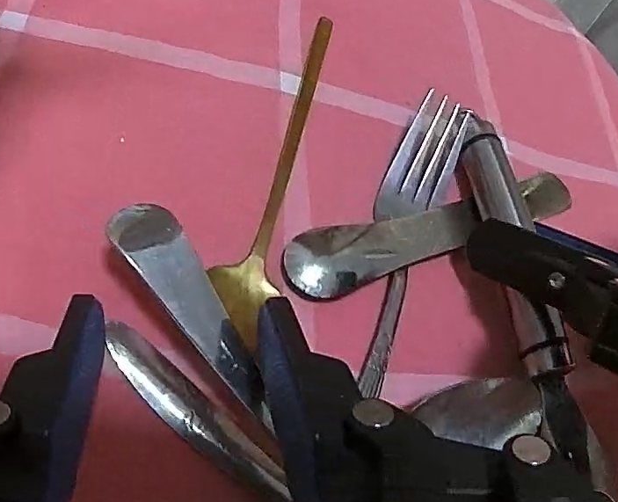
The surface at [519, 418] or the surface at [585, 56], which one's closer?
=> The surface at [519, 418] is nearer.
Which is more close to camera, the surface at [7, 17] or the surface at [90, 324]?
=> The closer one is the surface at [90, 324].
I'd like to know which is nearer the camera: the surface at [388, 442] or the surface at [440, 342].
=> The surface at [388, 442] is nearer the lens.
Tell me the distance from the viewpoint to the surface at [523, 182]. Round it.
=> Somewhere near 22cm.
